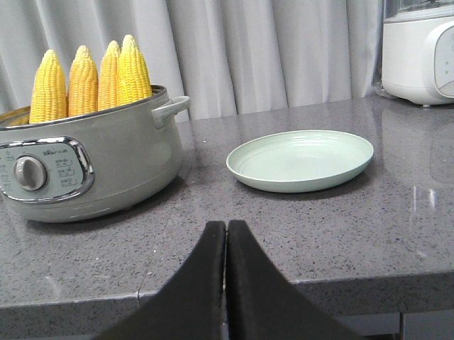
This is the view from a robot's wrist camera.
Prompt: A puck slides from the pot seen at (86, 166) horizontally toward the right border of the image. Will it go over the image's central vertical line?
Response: yes

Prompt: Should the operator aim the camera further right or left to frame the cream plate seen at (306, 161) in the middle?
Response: right

